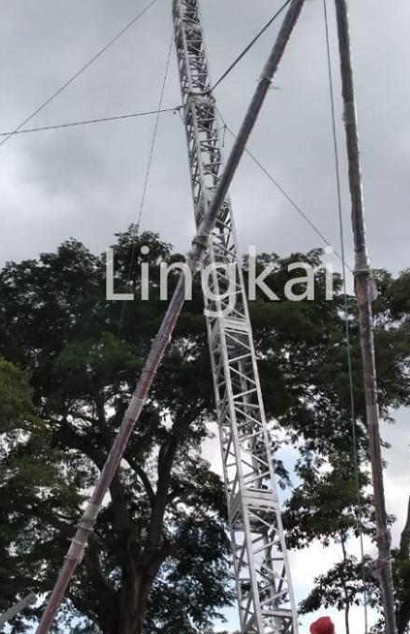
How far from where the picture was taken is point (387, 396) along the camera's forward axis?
23.4 m

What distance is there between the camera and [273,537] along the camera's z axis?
2028 cm

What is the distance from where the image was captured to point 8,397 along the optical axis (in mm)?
20658

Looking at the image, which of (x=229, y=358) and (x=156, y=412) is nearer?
(x=229, y=358)

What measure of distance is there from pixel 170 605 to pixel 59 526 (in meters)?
6.29

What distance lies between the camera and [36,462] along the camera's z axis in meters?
21.6

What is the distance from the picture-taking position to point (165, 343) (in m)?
10.9

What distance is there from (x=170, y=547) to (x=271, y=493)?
22.4ft

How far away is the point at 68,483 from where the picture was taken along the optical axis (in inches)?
888

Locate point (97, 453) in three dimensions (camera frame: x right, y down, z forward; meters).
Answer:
(-2.92, 3.69, 26.81)

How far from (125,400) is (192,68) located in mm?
9008

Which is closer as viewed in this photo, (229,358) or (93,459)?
(229,358)

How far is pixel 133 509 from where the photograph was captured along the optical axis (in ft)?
91.3

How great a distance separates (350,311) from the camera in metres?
27.6

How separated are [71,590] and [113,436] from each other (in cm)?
451

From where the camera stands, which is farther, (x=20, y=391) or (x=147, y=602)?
(x=147, y=602)

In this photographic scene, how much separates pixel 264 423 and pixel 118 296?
19.8 feet

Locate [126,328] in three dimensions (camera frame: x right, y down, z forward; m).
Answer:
(-2.05, 0.30, 26.00)

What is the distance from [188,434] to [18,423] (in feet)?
22.2

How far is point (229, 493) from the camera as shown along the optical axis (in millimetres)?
20995

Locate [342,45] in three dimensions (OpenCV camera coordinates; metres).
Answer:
(1.43, -2.81, 10.46)
